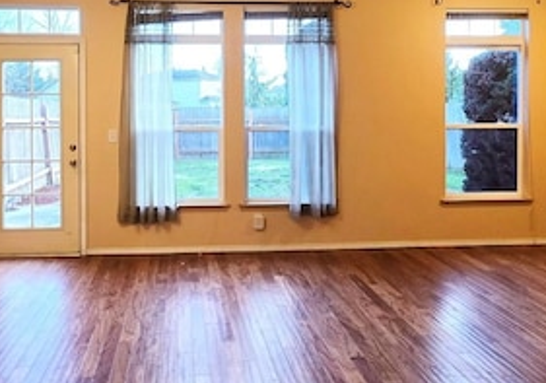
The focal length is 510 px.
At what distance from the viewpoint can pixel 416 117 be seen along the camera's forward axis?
5.32 m

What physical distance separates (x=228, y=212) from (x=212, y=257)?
47 centimetres

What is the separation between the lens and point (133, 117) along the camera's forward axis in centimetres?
470

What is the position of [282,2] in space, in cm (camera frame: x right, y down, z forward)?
(7, -185, 488)

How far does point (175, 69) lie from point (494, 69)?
129 inches

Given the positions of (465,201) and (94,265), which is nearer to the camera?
(94,265)

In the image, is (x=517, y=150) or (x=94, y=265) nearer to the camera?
(x=94, y=265)

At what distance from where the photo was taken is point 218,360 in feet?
9.63

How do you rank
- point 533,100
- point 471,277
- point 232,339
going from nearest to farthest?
point 232,339 < point 471,277 < point 533,100

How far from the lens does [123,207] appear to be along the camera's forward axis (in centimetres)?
481

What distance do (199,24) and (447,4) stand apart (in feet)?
8.25

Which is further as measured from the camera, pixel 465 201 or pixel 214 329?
pixel 465 201

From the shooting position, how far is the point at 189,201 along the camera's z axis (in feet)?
16.5

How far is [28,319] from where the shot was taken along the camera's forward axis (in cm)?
338

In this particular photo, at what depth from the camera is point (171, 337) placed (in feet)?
10.5

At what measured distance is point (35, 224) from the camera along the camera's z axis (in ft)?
15.6

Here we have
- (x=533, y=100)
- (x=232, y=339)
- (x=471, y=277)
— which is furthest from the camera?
(x=533, y=100)

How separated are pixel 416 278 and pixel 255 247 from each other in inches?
59.7

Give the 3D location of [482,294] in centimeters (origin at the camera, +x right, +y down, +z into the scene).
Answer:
(153, 73, 415)

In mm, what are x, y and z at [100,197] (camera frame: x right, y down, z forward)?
(-1680, 39, 4814)

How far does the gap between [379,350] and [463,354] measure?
1.51ft

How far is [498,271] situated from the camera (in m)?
4.76

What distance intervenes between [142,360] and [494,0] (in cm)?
478
